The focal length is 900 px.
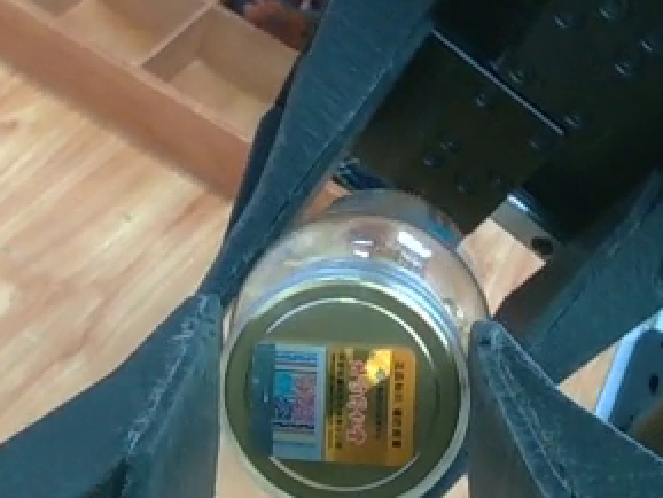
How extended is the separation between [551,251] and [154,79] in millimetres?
332

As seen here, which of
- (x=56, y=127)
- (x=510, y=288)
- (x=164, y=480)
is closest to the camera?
(x=164, y=480)

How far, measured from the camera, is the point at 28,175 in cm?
49.5

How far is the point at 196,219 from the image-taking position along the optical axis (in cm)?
51.3

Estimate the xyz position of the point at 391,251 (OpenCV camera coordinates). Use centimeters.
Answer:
(1.0, 0.0, 15.3)

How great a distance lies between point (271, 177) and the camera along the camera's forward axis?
0.17 m

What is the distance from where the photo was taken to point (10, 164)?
1.624ft

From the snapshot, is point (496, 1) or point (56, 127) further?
point (56, 127)

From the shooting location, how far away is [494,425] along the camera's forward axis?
0.10 m

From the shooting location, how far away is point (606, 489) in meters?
0.08

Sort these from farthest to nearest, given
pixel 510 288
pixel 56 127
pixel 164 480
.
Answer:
pixel 510 288
pixel 56 127
pixel 164 480

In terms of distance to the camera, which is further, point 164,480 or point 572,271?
point 572,271

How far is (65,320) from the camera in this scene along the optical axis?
17.69 inches

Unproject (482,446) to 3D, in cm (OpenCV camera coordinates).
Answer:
(1.5, 2.0, 9.0)

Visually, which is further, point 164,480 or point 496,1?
point 496,1

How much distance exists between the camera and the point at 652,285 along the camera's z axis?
0.17 meters

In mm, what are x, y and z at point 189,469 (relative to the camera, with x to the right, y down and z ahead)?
(-13, 20, 83)

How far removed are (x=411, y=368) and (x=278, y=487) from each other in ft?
0.10

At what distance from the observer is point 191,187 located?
52.7 centimetres

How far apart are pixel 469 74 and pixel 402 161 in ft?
0.11

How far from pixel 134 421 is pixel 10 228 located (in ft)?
1.32

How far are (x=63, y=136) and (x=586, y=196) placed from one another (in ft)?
1.26
